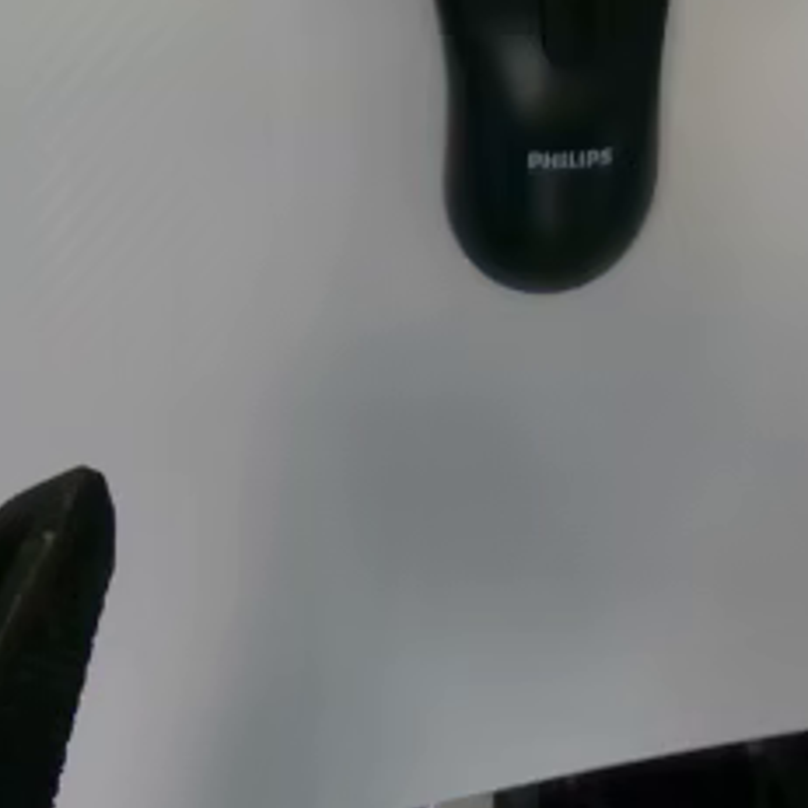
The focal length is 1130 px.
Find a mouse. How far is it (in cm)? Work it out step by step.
Location: (550, 99)
Opposite edges: (449, 108), (659, 108)
Apparent size = 659 - 449 = 210 px
True size ≈ 5.1 cm
Distance from the camera = focal length × true size / apparent size = 1130 × 5.1 / 210 = 27.4 cm
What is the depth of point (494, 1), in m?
0.261
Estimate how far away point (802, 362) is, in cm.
33.2
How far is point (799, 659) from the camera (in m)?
0.370
